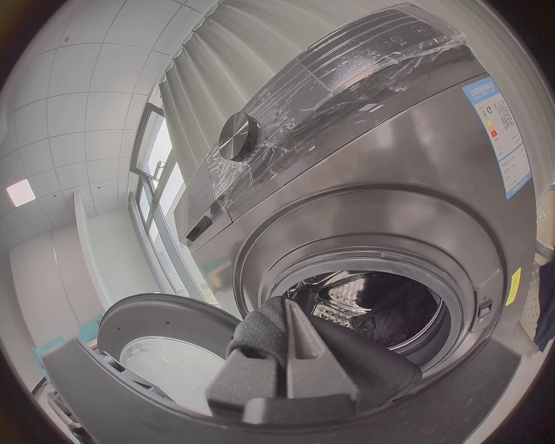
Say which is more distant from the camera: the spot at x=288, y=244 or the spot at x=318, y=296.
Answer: The spot at x=318, y=296
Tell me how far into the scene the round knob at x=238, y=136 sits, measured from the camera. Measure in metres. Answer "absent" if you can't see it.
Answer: Around 0.152 metres
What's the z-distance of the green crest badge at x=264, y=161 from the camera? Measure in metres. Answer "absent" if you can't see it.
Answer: absent
